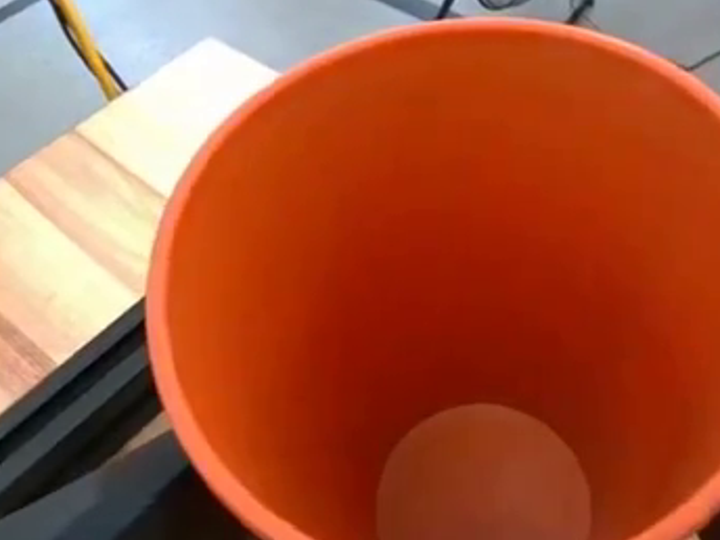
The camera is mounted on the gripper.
Depth to the surface at x=3, y=302, please. -> approximately 0.23 meters
Find the distance between the surface at x=36, y=409 and the camera. -> approximately 0.18 meters
Is it the surface at x=214, y=5 or the surface at x=576, y=24 that's closer to the camera? -> the surface at x=576, y=24
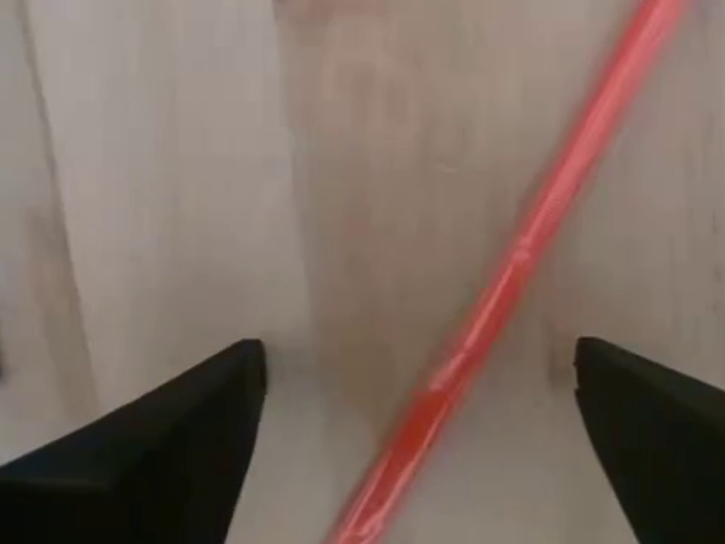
Depth to the red straw at x=504, y=285, please. -> approximately 0.11 meters
Find the distance between the surface at x=231, y=479 and the camera. -> approximately 0.09 meters
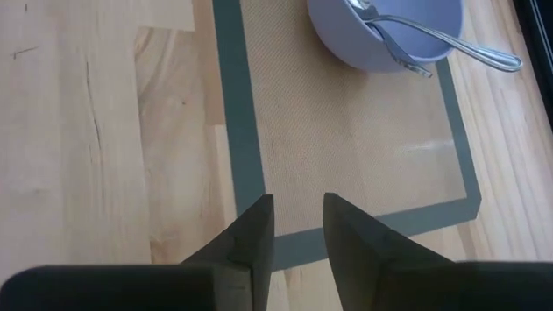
Depth to the bowl at x=353, y=41, please. -> approximately 0.22 meters
Find the distance between the surface at x=462, y=68 and the camera. -> approximately 0.37 meters
